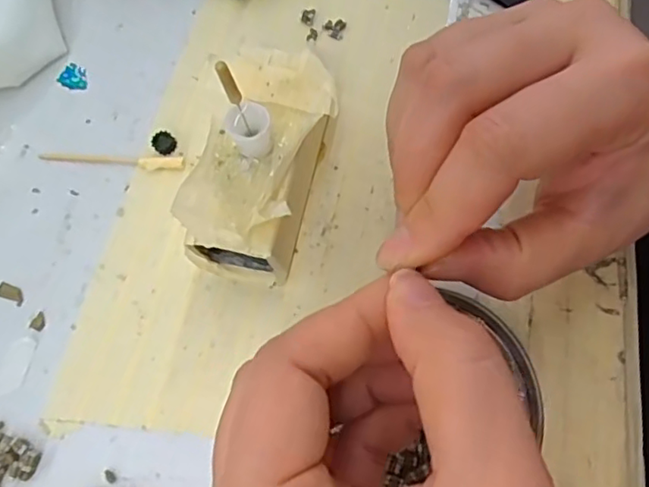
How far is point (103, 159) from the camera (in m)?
0.236
